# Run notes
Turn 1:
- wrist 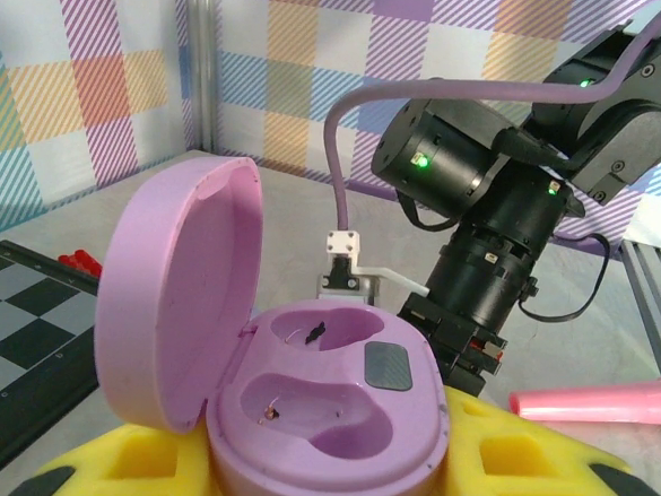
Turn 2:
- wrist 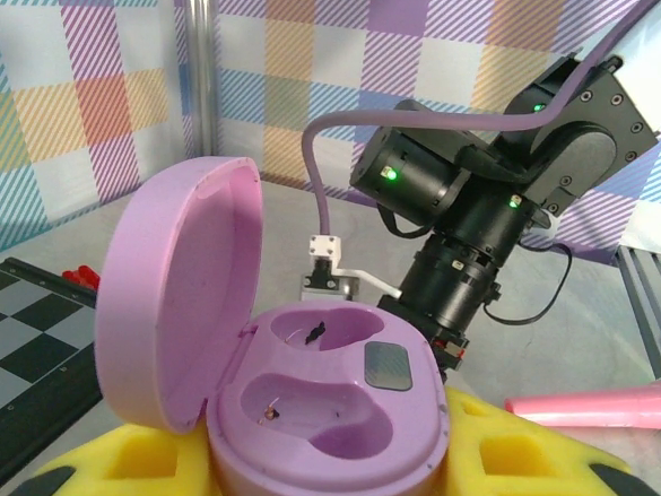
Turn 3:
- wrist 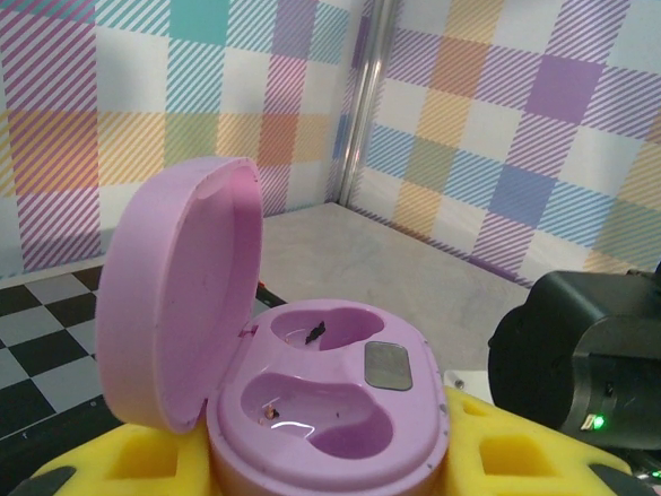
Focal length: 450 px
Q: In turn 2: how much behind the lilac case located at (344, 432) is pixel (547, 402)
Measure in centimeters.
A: 28.5 centimetres
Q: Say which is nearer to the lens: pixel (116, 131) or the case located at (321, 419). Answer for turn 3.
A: The case located at (321, 419)
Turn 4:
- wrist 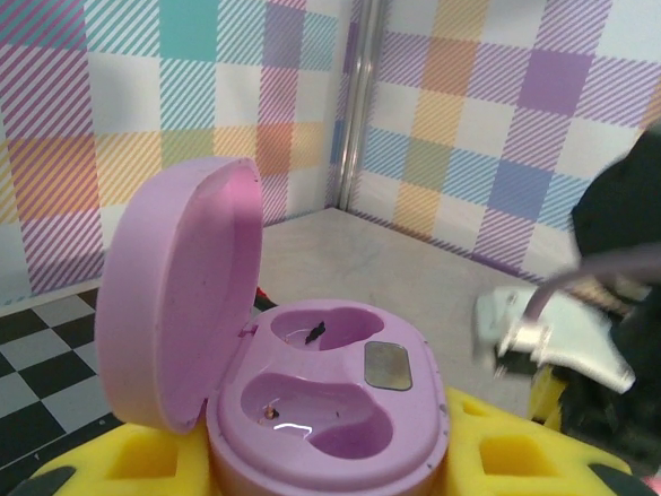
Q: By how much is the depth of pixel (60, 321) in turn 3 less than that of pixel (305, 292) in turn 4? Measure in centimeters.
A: 22.4 centimetres
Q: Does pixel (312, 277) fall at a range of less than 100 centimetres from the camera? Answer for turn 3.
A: Yes
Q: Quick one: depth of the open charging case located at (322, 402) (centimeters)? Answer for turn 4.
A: 7.5 centimetres
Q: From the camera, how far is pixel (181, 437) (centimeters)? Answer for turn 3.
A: 6.5 centimetres
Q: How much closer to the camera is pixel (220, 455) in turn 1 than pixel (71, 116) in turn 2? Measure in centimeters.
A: 52.9 centimetres
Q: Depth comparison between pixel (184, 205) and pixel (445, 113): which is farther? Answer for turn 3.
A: Pixel (445, 113)
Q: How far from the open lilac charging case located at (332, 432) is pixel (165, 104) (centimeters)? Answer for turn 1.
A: 78.2 centimetres
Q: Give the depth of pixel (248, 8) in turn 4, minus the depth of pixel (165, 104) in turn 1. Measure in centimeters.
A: -13.4 centimetres
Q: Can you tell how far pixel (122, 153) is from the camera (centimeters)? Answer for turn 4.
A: 53.7 centimetres
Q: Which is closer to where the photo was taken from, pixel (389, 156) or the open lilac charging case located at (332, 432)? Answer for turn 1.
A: The open lilac charging case located at (332, 432)
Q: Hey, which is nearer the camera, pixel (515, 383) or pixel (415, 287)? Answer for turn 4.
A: Pixel (515, 383)
